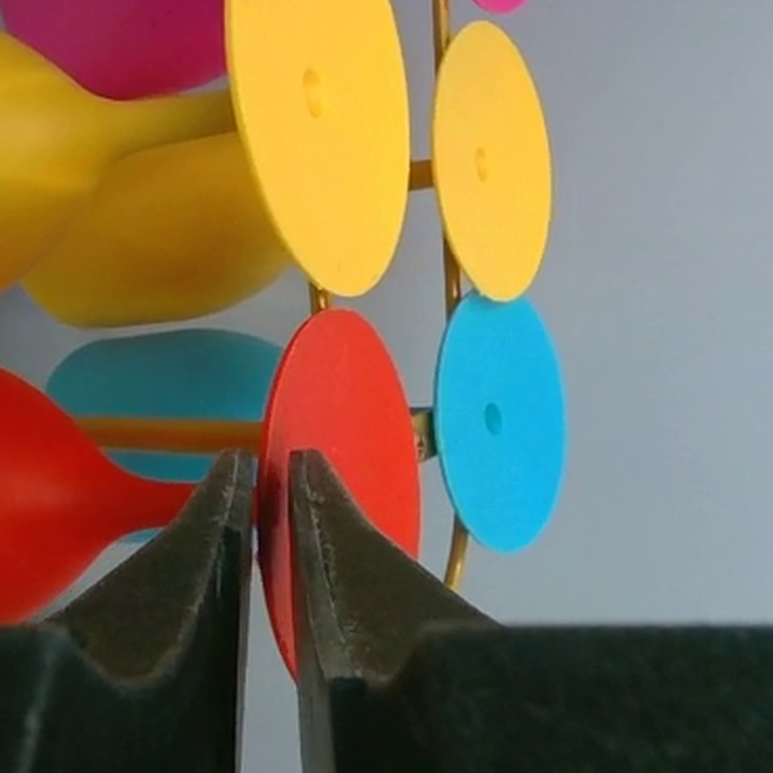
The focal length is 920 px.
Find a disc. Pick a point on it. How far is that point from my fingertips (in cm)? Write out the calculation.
Where the fingertips would meet: pixel (269, 463), depth ≈ 15.0 cm
Disc: pixel (500, 395), depth ≈ 25.8 cm
Ahead = object depth - fingertip depth = 25.8 - 15.0 = 10.8 cm
Right of the fingertips ≈ 6.4 cm
Down from the fingertips ≈ -0.8 cm
Straight-line distance = √(ahead² + right² + down²) = √(10.8² + 6.4² + (-0.8)²) = 12.6 cm
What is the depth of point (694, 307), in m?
0.347
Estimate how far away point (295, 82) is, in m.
0.158
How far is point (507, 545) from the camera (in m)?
0.249
